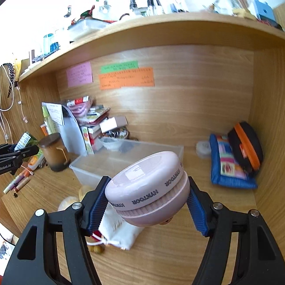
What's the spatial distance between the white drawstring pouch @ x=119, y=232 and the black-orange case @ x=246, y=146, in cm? 31.2 cm
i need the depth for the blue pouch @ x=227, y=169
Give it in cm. 26.7 cm
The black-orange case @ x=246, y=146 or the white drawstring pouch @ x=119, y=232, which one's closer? the white drawstring pouch
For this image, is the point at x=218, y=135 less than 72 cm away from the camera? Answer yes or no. yes
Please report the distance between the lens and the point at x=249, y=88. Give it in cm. 28.9 cm
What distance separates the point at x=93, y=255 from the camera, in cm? 17.9 cm
